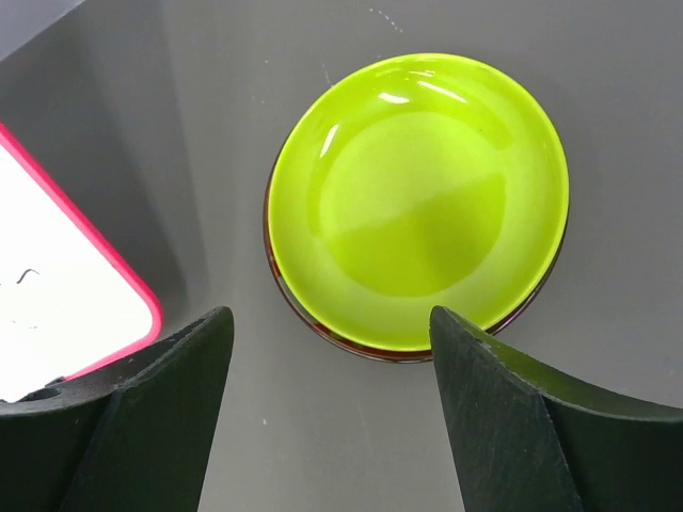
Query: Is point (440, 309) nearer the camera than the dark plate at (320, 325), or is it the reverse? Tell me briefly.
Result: Looks like point (440, 309).
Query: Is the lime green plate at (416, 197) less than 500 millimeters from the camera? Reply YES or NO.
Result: YES.
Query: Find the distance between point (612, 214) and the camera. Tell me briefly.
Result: Somewhere near 194 millimeters.
